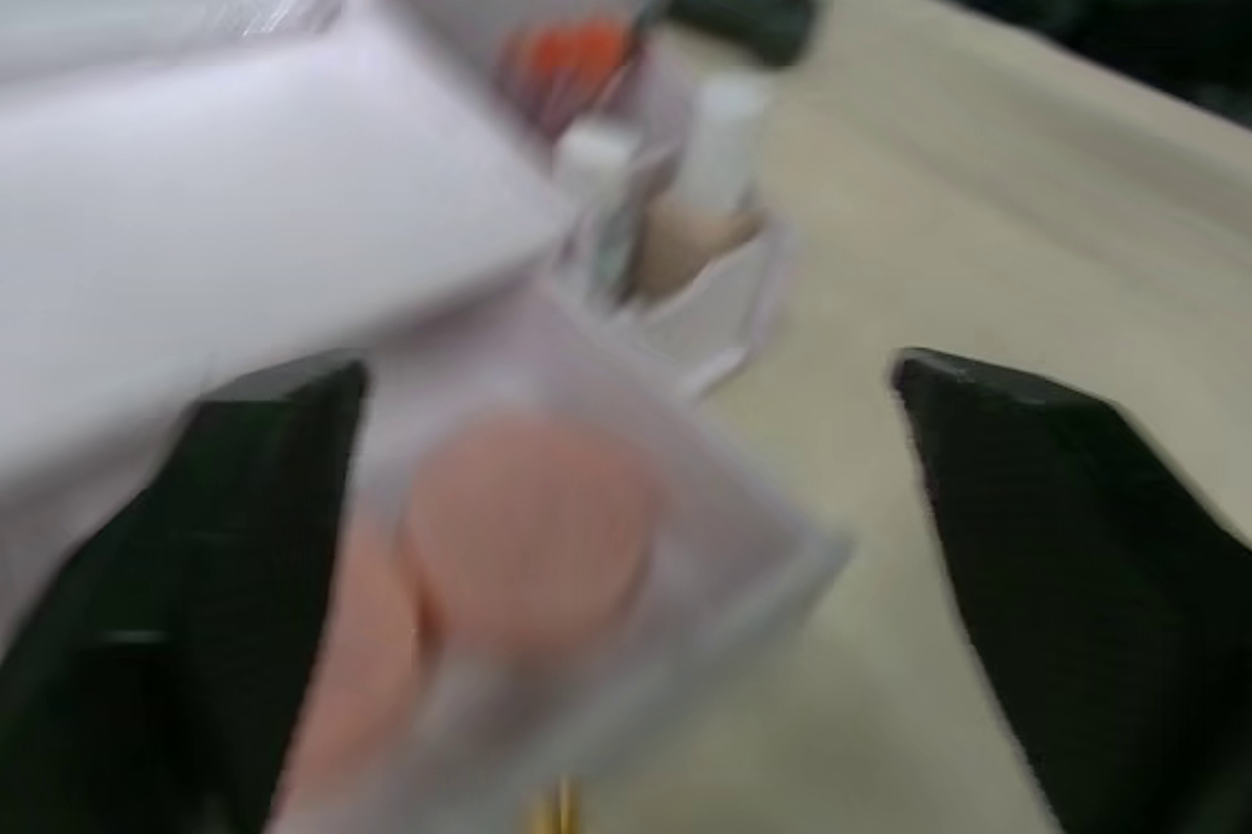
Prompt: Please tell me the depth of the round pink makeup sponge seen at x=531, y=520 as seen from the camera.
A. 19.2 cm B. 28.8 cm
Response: A

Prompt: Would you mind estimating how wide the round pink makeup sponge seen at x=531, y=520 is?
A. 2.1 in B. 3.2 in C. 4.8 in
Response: A

